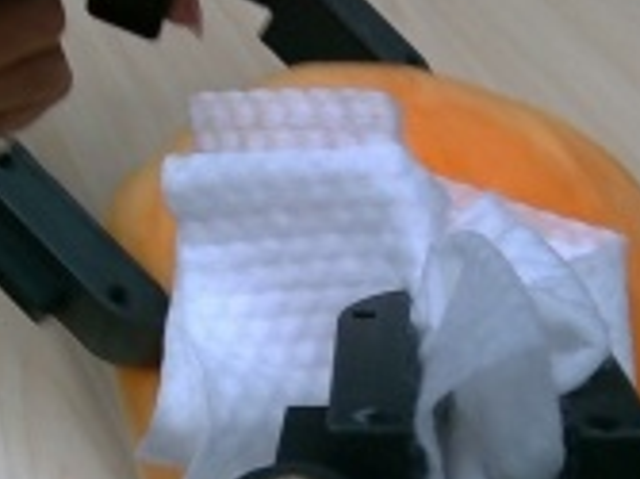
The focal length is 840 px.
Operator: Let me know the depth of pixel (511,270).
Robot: 85 mm, roughly.
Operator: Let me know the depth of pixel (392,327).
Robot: 91 mm, roughly.
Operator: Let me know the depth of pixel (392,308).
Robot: 95 mm, roughly.
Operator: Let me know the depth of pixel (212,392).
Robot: 102 mm, roughly.
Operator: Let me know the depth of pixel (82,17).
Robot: 362 mm, roughly.
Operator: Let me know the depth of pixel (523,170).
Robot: 126 mm, roughly.
